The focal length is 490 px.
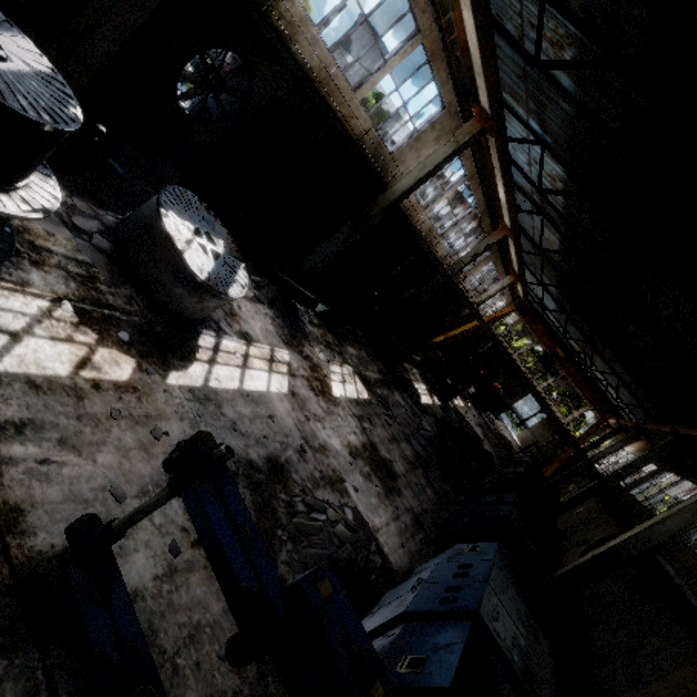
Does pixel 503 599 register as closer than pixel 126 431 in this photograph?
No

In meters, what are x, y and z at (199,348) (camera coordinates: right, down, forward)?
(-2.43, 0.02, 8.03)

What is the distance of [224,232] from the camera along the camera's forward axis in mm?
9037

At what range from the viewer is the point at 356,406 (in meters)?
12.9

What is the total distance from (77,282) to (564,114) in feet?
48.6

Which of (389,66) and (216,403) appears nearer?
(216,403)

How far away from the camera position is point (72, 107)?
5197mm

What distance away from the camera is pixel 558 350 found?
31846 mm

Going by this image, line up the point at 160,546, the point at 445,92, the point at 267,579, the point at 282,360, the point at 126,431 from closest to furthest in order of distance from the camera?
1. the point at 267,579
2. the point at 160,546
3. the point at 126,431
4. the point at 282,360
5. the point at 445,92

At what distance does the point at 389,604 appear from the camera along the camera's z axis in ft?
22.4

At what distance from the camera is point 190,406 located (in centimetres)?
680

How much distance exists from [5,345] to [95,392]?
986 mm

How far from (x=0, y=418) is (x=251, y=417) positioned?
13.1 feet

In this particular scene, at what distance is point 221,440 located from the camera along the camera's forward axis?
689 cm

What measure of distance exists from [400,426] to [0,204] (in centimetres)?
1233

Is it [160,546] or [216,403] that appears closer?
[160,546]

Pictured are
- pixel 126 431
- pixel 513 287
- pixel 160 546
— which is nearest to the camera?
pixel 160 546

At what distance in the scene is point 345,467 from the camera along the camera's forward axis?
32.2ft

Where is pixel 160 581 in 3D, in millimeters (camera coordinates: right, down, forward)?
(-1789, 2220, 4613)

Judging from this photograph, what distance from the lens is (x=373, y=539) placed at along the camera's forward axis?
28.9 ft

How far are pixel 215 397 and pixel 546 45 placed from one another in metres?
13.0

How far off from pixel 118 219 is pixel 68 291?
2.48 metres

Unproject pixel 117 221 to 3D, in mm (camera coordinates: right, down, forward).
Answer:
(-3713, -2013, 7924)
